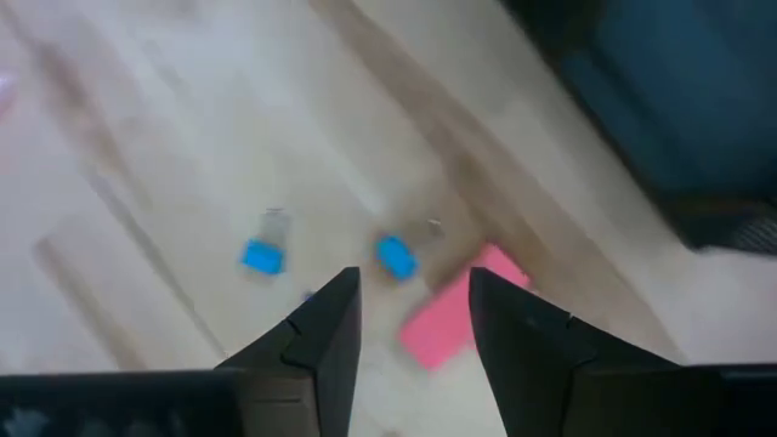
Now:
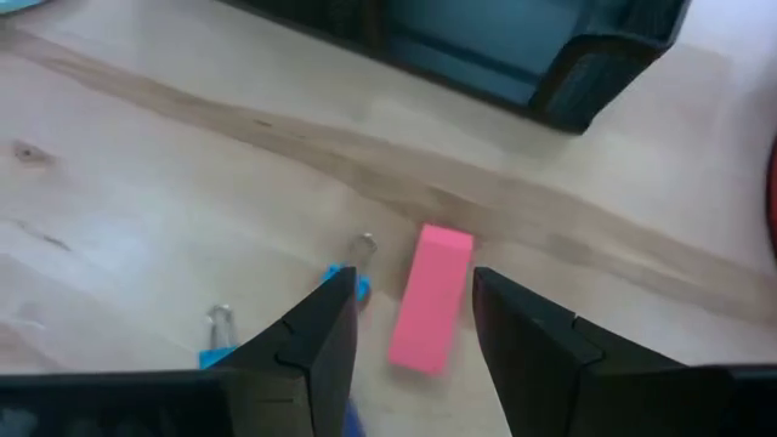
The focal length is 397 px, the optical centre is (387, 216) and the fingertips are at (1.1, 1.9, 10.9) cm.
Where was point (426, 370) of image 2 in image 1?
[435, 363]
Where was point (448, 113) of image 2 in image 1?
[577, 152]
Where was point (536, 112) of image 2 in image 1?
[666, 203]
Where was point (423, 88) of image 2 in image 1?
[569, 112]
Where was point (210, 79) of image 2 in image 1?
out of view
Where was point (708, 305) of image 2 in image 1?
out of view
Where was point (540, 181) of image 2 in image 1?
[616, 263]
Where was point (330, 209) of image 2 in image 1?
[417, 182]
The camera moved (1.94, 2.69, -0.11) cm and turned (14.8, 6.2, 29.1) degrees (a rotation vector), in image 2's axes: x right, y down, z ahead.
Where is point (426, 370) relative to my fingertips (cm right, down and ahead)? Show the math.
Same point in image 1: (435, 363)
Lens distortion: small
With the camera's turn undone = (435, 363) rotated by (-14.8, -6.2, -29.1) degrees = (497, 448)
Disparity in y = 448 − 370 = 78 px
Pixels from centre = 448 − 216 = 232 px
Depth = (focal length × move down − pixels from centre × move ahead) ÷ disparity = (397 × 2.69 − 232 × (-0.11)) ÷ 78 = (1067.93 − (-25.52)) ÷ 78 = 1093.45 ÷ 78 = 14.0 cm
Right of the camera = (x − centre x) × depth ÷ focal length = (426 − 387) × 14.0 ÷ 397 = 1.4 cm
Down from the camera = (y − centre y) × depth ÷ focal length = (370 − 216) × 14.0 ÷ 397 = 5.4 cm
From the fingertips = (right, down, depth) − fingertips = (1.4, 5.4, 14.0) − (1.1, 1.9, 10.9) = (0.3, 3.5, 3.1) cm
Between the fingers? no
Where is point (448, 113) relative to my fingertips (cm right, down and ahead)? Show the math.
Same point in image 1: (577, 152)
Lens distortion: small
With the camera's turn undone = (577, 152) rotated by (-14.8, -6.2, -29.1) degrees = (497, 183)
Disparity in y = 183 − 113 = 70 px
Pixels from centre = 183 − 216 = -33 px
Depth = (focal length × move down − pixels from centre × move ahead) ÷ disparity = (397 × 2.69 − (-33) × (-0.11)) ÷ 70 = (1067.93 − 3.63) ÷ 70 = 1064.3 ÷ 70 = 15.2 cm
Right of the camera = (x − centre x) × depth ÷ focal length = (448 − 387) × 15.2 ÷ 397 = 2.3 cm
Down from the camera = (y − centre y) × depth ÷ focal length = (113 − 216) × 15.2 ÷ 397 = -3.9 cm
From the fingertips = (right, down, depth) − fingertips = (2.3, -3.9, 15.2) − (1.1, 1.9, 10.9) = (1.2, -5.8, 4.3) cm
Between the fingers? no
